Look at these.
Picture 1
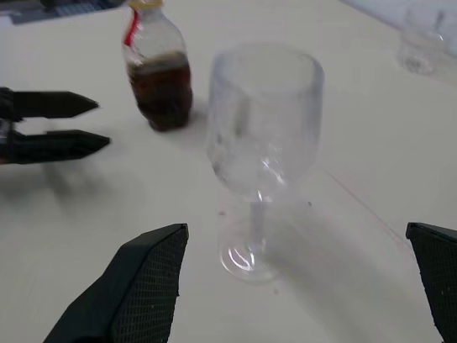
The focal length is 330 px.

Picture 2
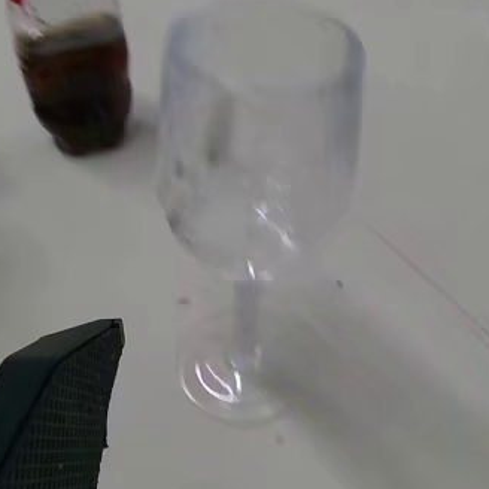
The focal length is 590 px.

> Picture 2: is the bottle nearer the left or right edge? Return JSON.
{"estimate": "left"}
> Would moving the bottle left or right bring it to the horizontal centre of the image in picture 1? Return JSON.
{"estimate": "right"}
